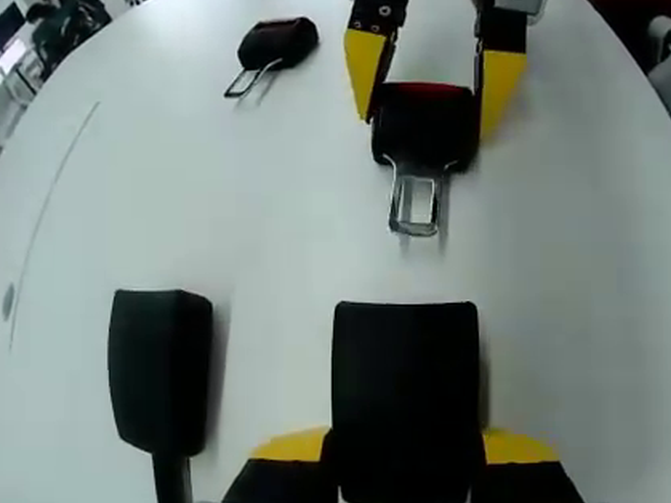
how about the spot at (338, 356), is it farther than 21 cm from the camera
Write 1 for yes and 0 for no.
0

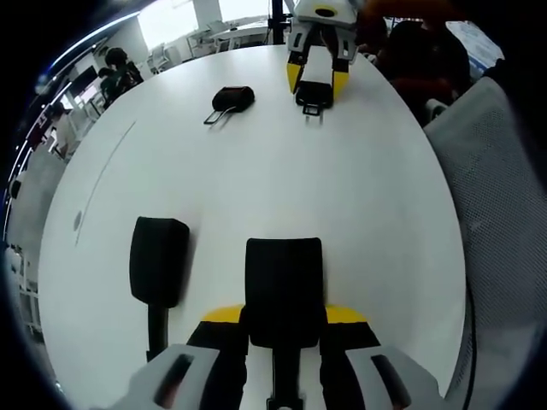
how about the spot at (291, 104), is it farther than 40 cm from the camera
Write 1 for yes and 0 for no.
0

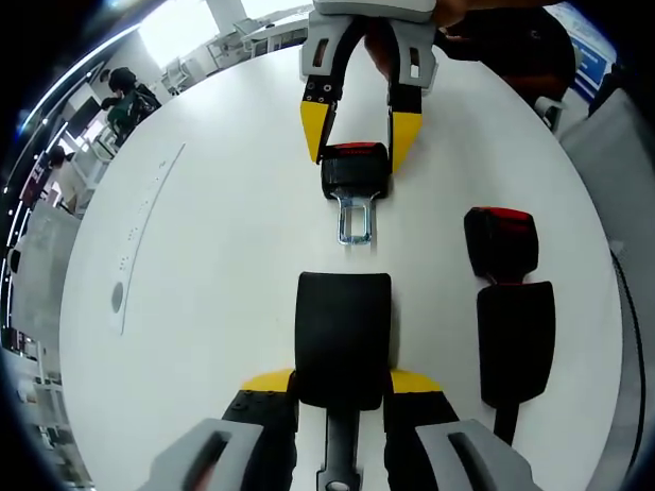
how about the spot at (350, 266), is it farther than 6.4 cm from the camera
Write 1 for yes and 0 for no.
1

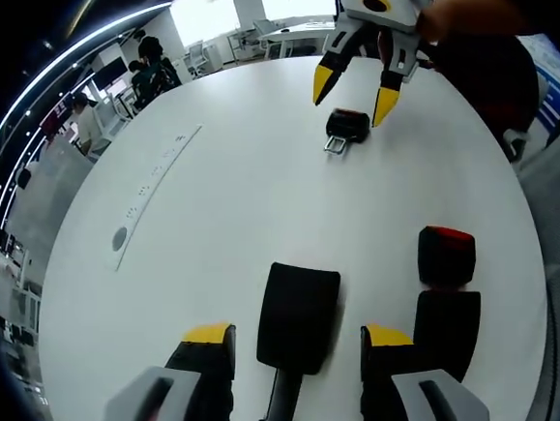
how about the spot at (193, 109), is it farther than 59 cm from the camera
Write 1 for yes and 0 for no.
0

